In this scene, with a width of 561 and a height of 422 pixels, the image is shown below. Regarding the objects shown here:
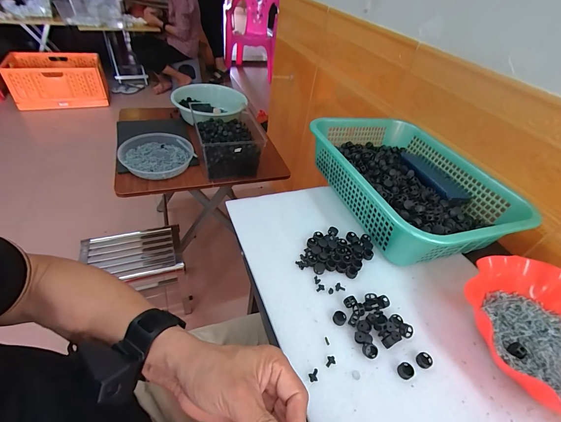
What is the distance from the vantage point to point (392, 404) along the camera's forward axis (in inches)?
12.43

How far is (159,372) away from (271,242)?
0.822 feet

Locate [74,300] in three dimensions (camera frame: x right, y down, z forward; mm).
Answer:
(-224, 98, 303)

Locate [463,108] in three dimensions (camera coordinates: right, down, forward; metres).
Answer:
(0.399, -0.223, 0.606)

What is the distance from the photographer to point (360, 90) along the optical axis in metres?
1.284

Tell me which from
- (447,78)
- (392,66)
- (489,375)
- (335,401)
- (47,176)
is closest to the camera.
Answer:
(335,401)

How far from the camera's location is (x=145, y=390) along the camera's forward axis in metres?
0.388

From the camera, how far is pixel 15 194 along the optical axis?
5.721 ft

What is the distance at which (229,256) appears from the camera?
1316 mm

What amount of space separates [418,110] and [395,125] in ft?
0.290

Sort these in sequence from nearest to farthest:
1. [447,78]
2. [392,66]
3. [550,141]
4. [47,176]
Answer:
[550,141] < [447,78] < [392,66] < [47,176]

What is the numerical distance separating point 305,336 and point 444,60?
0.667 m

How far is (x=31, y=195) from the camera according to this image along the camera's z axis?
1746mm

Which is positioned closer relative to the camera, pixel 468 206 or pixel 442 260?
pixel 442 260

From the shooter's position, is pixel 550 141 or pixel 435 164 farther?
pixel 435 164

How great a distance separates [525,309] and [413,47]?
0.614 meters

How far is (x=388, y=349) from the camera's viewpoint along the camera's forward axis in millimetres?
360

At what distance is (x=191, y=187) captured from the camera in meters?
0.905

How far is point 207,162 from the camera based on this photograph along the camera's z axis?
89.8 cm

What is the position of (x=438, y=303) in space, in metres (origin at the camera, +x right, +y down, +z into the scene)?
(0.244, 0.142, 0.429)

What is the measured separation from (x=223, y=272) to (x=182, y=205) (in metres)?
0.591

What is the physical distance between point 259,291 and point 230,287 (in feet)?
2.792

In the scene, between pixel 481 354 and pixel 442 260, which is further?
pixel 442 260
